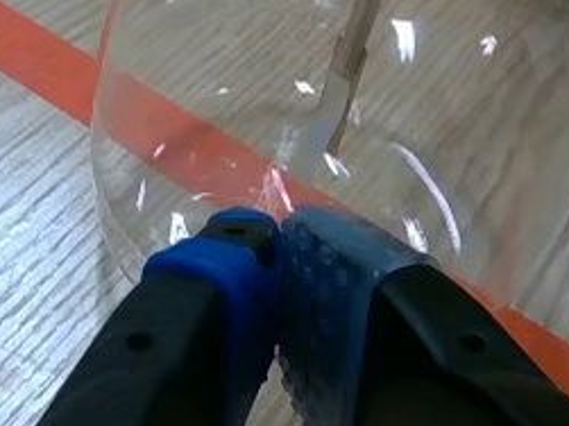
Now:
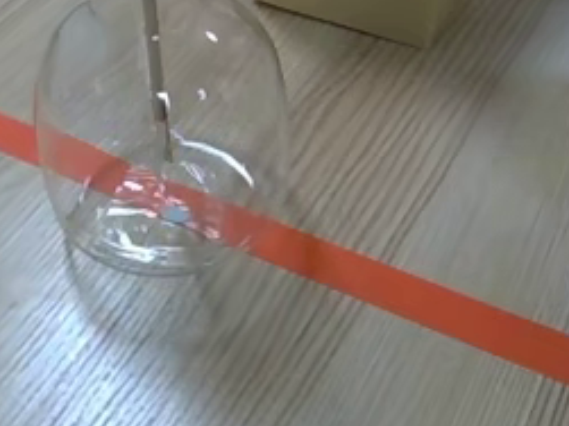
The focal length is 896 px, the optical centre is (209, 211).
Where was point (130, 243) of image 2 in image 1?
hidden
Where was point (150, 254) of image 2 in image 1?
hidden
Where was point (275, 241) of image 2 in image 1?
hidden
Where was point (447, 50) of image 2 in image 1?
out of view
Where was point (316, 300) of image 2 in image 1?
out of view
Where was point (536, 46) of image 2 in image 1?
out of view
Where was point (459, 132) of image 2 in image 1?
out of view
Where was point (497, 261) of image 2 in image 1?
out of view
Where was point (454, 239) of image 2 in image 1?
out of view
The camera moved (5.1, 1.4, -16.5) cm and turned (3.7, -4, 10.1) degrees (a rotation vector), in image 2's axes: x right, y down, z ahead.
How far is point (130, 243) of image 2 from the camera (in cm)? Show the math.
Same point in image 1: hidden, so can't triangulate
Depth ≈ 32.8 cm
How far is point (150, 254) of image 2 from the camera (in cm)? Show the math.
Same point in image 1: hidden, so can't triangulate
Depth ≈ 33.2 cm
